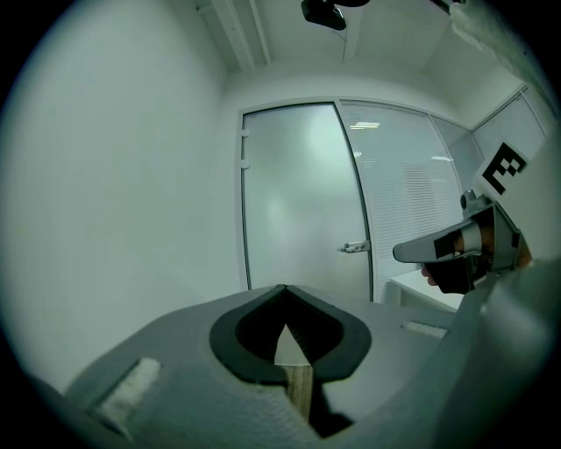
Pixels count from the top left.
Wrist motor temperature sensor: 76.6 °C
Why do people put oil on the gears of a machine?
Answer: Oil reduces friction between the gears, so they run smoothly and wear out more slowly.
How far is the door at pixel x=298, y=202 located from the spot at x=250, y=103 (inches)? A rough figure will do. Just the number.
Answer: 46
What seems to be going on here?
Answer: Someone seems to be holding up a gripper in a room, perhaps to record a demonstration, though the exact task isn't clear.
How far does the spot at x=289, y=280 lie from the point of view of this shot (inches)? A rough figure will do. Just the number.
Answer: 33
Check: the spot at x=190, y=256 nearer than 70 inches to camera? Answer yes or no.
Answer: yes
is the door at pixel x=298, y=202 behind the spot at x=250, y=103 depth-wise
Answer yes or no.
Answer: no
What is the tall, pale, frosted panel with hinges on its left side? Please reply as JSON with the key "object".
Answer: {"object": "door"}
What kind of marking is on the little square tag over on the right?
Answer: It has a blocky black-and-white pattern, like a fiducial marker.
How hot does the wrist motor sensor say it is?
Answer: 76.6 °C
